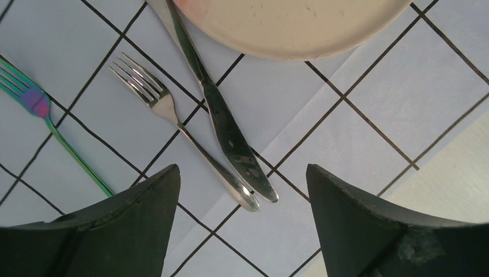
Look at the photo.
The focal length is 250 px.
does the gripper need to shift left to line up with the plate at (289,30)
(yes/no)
No
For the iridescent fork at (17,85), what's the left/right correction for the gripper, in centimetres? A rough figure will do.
For the iridescent fork at (17,85): 19 cm to the left.
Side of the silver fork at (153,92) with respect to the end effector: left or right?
Hmm, left.
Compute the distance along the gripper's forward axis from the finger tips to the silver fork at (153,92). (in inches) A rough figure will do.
3 in forward.
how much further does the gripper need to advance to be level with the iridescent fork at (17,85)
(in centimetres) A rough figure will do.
About 8 cm.
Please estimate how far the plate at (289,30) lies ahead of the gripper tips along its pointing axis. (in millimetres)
Roughly 98 mm ahead of the tips.
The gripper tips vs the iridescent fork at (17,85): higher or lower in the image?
The gripper tips are lower in the image.
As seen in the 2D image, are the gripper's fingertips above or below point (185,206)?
In the 2D image, the gripper's fingertips are above point (185,206).
